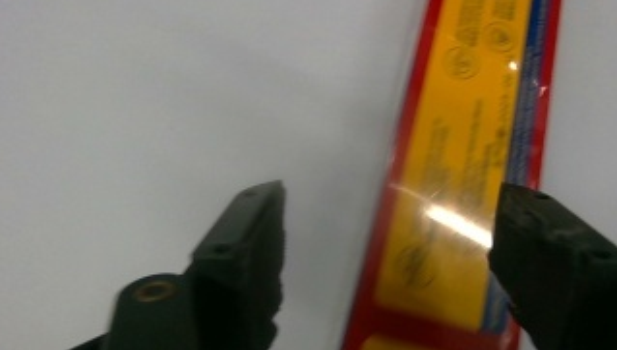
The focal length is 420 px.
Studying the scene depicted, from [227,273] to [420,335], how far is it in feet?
0.244

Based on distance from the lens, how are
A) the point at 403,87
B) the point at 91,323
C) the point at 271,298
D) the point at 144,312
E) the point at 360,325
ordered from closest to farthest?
the point at 144,312
the point at 271,298
the point at 360,325
the point at 91,323
the point at 403,87

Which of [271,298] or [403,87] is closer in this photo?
[271,298]

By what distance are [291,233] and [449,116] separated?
0.280 feet

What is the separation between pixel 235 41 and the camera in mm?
221

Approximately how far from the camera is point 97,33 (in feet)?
0.736

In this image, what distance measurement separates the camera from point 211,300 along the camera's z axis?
0.073m

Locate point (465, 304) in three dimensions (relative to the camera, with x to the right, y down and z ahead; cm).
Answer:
(4.8, 3.9, 12.2)

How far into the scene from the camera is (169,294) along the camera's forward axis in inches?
2.63

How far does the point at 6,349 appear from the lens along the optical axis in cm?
17.5

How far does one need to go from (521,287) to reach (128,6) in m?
0.229

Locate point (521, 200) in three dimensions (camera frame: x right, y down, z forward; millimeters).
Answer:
(45, 5, 85)

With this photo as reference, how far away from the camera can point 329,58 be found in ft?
0.710

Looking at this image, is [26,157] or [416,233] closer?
[416,233]

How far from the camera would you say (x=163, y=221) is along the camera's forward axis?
191 mm

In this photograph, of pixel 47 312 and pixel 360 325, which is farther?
pixel 47 312

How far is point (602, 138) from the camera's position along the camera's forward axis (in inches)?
7.78

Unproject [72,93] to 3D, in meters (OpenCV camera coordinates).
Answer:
(-0.112, -0.038, 0.213)

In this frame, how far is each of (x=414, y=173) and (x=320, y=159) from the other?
69 mm

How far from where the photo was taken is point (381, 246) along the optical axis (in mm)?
129

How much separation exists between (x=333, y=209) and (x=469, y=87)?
7.9 cm

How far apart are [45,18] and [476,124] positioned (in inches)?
8.57

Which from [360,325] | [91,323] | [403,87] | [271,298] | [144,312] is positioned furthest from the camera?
[403,87]
